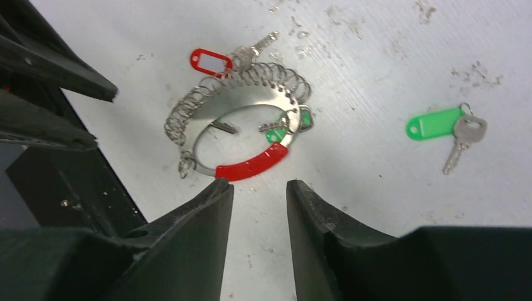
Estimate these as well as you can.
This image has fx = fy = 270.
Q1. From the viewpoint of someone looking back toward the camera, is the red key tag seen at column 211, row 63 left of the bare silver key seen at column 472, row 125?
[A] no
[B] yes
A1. [A]

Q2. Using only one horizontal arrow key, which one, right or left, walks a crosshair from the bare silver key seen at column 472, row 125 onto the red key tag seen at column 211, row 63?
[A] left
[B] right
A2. [A]

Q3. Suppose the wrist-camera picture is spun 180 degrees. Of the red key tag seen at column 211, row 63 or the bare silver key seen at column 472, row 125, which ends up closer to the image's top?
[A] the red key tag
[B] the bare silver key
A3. [B]

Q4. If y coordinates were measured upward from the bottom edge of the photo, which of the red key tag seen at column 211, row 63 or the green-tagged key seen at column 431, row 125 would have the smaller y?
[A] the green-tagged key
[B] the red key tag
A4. [A]

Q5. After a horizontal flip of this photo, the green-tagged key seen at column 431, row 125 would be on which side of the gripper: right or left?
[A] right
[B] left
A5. [B]

